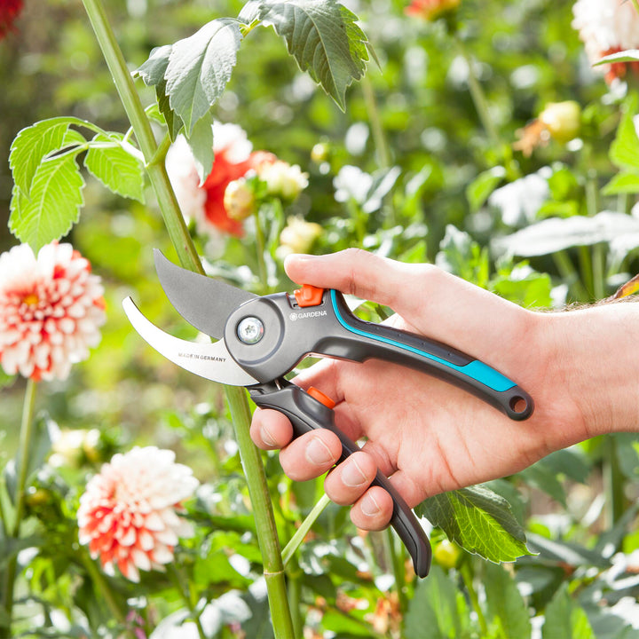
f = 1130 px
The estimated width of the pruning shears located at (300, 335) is 65 mm.
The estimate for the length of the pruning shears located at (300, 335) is 205 mm.
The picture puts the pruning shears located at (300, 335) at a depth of 559 mm.
